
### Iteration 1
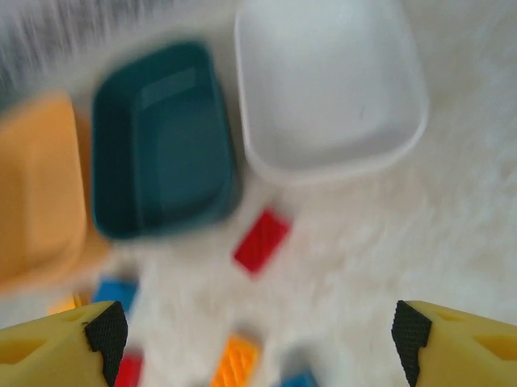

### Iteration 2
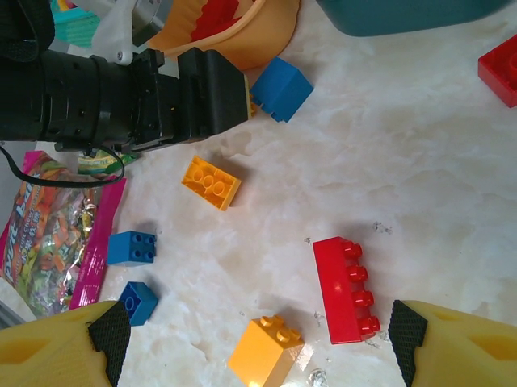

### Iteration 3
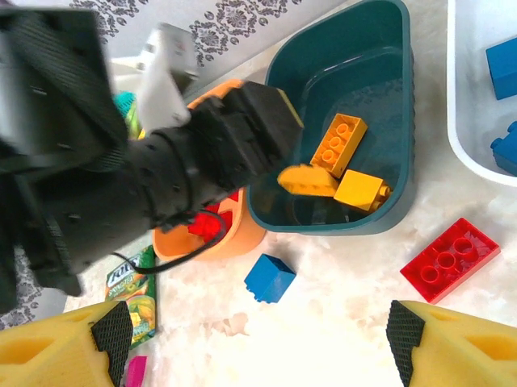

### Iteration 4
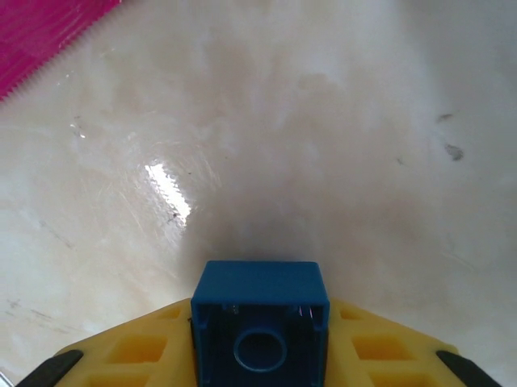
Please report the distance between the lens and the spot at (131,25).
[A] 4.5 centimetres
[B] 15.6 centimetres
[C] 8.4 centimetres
[C] 8.4 centimetres
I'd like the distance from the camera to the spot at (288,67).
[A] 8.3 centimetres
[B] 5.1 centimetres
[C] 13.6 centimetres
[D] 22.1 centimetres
[A] 8.3 centimetres
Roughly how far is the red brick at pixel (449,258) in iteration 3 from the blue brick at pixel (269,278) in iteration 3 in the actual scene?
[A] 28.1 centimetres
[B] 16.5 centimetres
[B] 16.5 centimetres
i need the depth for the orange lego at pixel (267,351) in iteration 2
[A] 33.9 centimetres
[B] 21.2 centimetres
[B] 21.2 centimetres
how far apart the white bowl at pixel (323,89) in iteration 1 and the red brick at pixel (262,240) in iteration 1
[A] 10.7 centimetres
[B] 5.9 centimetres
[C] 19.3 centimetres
[C] 19.3 centimetres
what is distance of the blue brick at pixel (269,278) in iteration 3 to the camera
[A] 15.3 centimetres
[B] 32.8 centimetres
[B] 32.8 centimetres
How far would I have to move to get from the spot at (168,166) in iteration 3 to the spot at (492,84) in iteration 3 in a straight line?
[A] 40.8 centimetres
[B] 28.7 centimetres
[B] 28.7 centimetres
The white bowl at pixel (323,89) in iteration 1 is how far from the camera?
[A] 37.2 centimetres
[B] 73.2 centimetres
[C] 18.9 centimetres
[A] 37.2 centimetres
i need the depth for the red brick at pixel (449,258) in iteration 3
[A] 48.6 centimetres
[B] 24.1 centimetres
[B] 24.1 centimetres
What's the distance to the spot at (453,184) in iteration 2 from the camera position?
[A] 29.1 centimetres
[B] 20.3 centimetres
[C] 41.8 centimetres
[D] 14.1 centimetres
[B] 20.3 centimetres
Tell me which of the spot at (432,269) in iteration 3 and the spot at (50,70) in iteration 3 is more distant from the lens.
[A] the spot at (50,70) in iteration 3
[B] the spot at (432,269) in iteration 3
[B] the spot at (432,269) in iteration 3
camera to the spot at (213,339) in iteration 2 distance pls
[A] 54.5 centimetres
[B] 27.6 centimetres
[B] 27.6 centimetres
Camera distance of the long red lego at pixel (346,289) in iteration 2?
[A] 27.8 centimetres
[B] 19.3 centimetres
[B] 19.3 centimetres
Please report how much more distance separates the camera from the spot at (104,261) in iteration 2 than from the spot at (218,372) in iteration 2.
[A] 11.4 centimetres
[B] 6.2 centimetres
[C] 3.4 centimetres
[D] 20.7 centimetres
[A] 11.4 centimetres
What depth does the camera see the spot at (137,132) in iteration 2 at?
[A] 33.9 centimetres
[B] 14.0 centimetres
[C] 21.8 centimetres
[C] 21.8 centimetres
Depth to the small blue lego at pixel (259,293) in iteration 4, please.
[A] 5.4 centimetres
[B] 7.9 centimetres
[B] 7.9 centimetres
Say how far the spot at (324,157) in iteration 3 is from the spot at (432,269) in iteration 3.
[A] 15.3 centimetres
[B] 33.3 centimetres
[A] 15.3 centimetres
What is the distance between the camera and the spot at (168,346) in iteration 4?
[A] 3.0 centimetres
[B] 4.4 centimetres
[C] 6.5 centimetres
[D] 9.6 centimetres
[C] 6.5 centimetres
